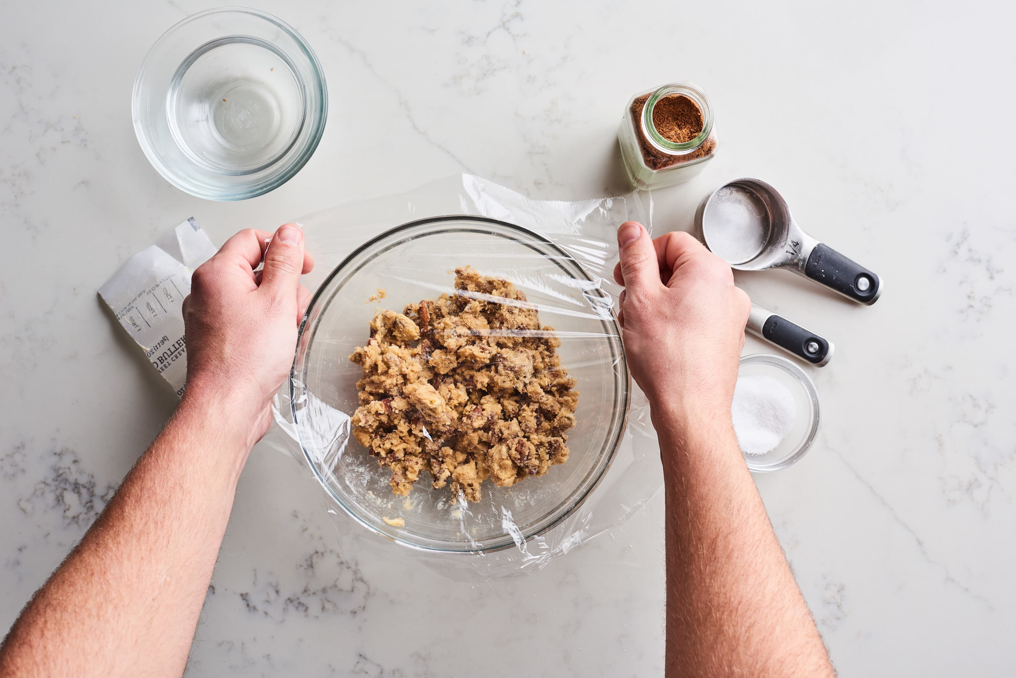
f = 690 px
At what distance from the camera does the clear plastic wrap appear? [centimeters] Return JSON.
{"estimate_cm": 47.3}

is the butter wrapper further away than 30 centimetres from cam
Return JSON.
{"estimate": true}

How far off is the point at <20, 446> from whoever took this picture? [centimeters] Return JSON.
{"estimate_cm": 53.1}

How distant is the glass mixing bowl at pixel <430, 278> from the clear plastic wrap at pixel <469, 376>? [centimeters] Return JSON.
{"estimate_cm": 8.3}

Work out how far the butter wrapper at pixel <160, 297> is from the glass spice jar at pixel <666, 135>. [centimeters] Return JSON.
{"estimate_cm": 38.8}

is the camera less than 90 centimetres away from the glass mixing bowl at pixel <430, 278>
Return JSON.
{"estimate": true}

